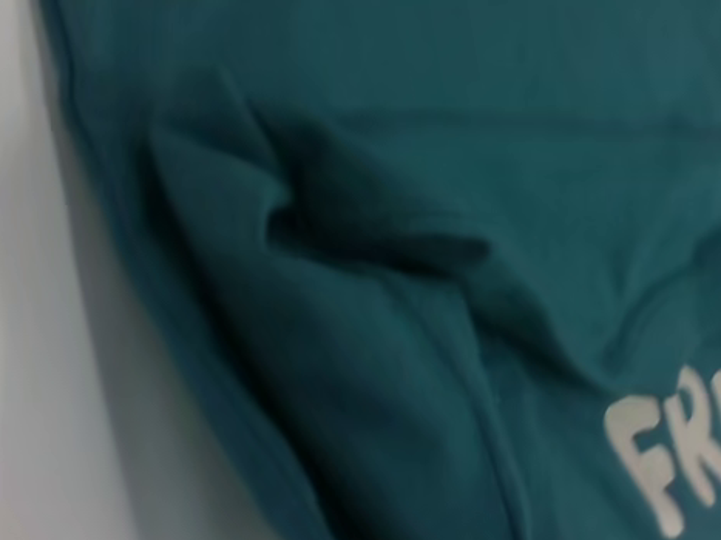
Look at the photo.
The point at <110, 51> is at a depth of 9 inches.
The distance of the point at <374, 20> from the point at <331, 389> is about 5 inches.
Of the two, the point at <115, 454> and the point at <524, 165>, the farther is the point at <524, 165>.
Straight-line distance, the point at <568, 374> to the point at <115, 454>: 6 inches.
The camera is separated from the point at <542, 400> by 12 inches.
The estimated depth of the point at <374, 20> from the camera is 12 inches.
